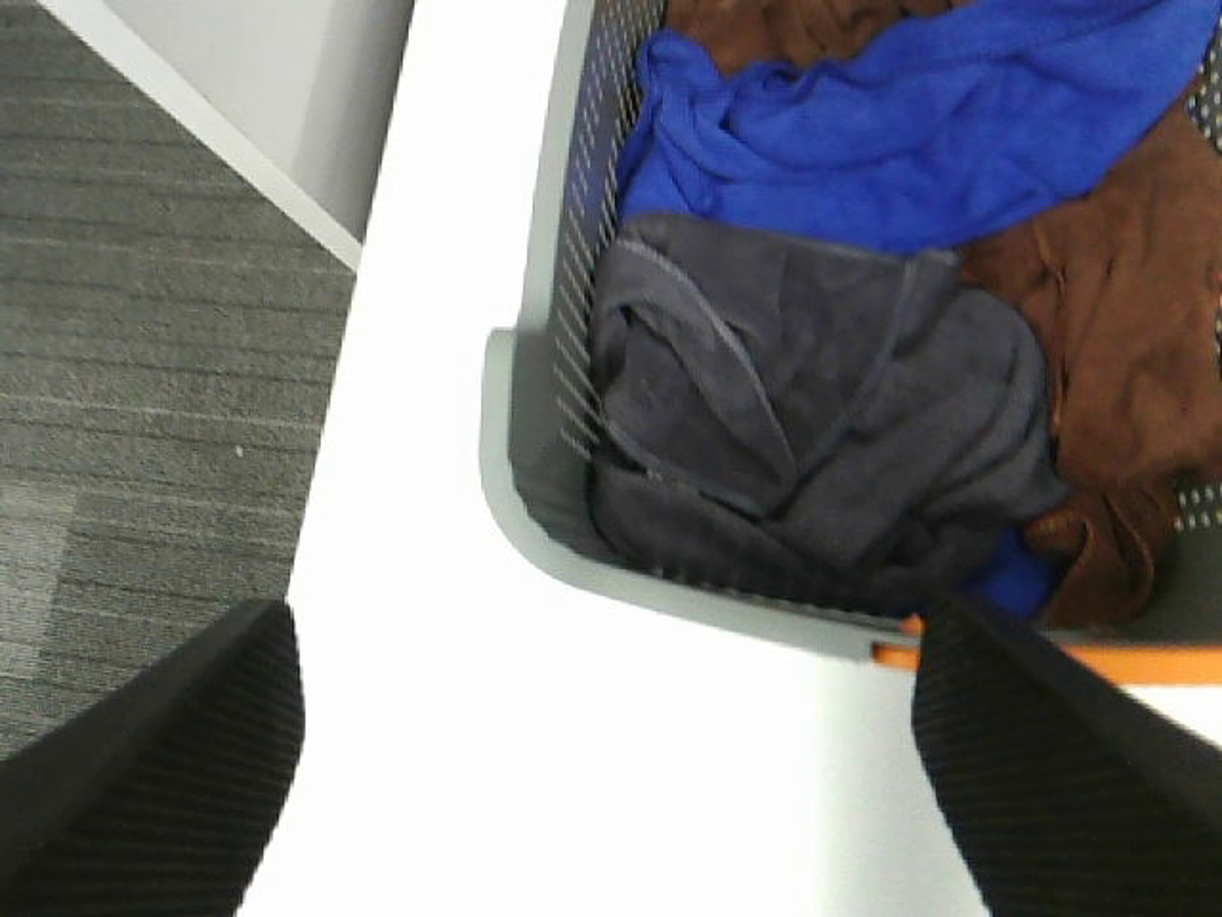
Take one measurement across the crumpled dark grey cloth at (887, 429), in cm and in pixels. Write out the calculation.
Actual span: about 18.5 cm
Endpoints: (593, 387), (1052, 454)
Span in pixels = sqrt((1052 - 593)^2 + (454 - 387)^2) = 464 px
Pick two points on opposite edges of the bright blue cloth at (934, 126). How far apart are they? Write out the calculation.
Actual span: about 21.9 cm
Endpoints: (636, 126), (1150, 126)
Span in pixels = 1150 - 636 = 514 px
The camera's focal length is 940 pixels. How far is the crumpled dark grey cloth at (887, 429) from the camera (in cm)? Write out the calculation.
Depth = focal length * actual span / span in pixels = 940 * 18.5 / 464 = 37.5 cm
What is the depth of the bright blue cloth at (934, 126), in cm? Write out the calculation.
Depth = focal length * actual span / span in pixels = 940 * 21.9 / 514 = 40.1 cm
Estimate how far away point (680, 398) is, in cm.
39.8
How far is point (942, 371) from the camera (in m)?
0.403
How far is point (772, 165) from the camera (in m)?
0.445
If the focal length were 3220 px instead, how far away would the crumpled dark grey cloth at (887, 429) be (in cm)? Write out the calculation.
Depth = focal length * actual span / span in pixels = 3220 * 18.5 / 464 = 128.4 cm
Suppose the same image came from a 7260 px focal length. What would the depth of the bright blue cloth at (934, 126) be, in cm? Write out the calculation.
Depth = focal length * actual span / span in pixels = 7260 * 21.9 / 514 = 309.3 cm
